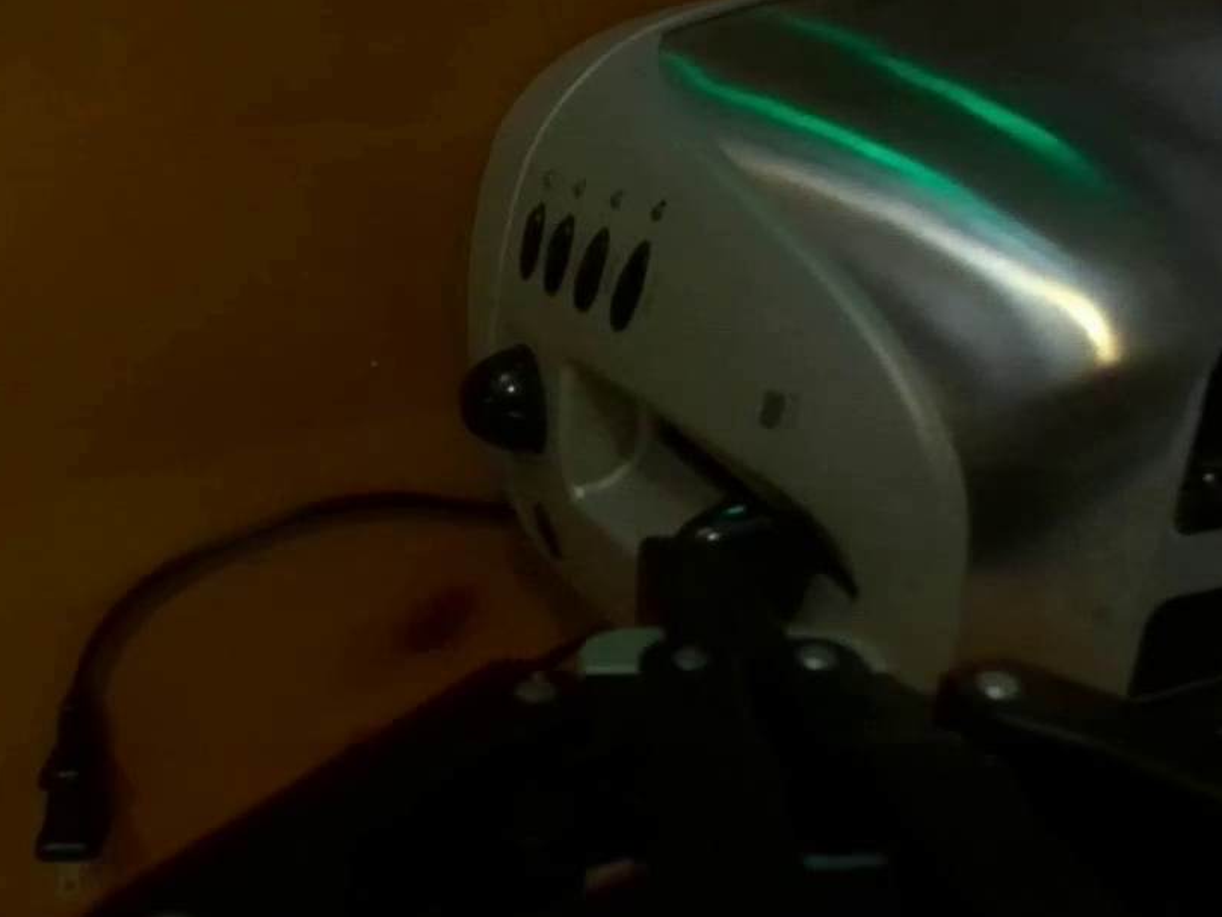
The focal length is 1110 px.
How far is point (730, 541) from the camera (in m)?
0.179
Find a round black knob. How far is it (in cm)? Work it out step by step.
Location: (499, 395)
Endpoints: (497, 352), (506, 449)
Size in the image = √((506 - 497)² + (449 - 352)²) = 97 px
Actual size ≈ 2.2 cm
Depth = focal length · actual size / size in the image = 1110 · 2.2 / 97 = 25.2 cm
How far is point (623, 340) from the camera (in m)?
0.211
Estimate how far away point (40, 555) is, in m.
0.314
